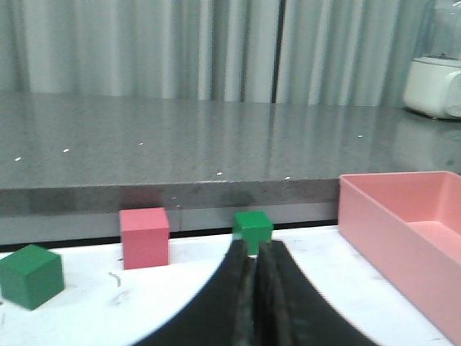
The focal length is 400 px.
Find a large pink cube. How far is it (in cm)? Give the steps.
Position in the image: (145, 230)
Opposite edges: (143, 209), (147, 266)
Apparent size = √((147 − 143)² + (266 − 209)²) = 57 px
Actual size ≈ 7.9 cm
Depth = focal length × actual size ÷ apparent size = 400 × 7.9 ÷ 57 = 55.4 cm
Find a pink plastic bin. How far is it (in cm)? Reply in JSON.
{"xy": [437, 232], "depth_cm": 71.8}
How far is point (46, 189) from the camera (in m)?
0.532
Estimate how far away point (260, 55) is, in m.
1.213
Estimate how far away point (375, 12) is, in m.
1.306
